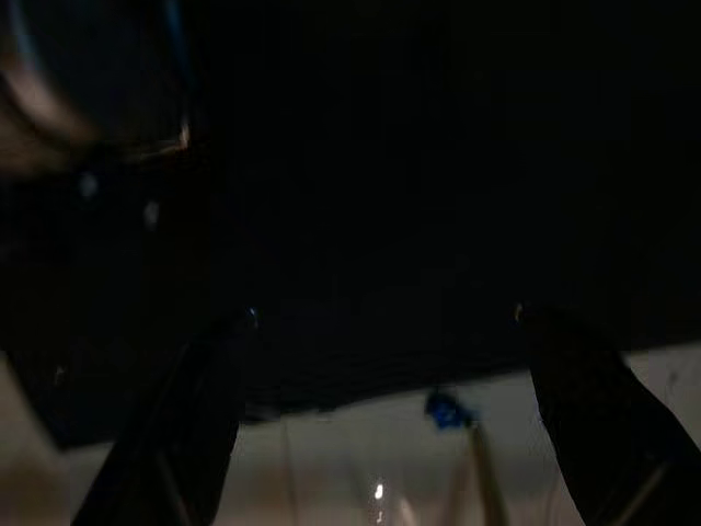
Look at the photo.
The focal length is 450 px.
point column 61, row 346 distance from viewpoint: 14.0 inches.
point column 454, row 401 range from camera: 15.5 inches.
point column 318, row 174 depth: 12.4 inches.
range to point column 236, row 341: 3.6 inches.
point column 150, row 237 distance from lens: 12.8 inches.
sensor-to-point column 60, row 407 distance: 14.9 inches.
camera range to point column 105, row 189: 12.2 inches.
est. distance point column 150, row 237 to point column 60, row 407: 7.2 inches.
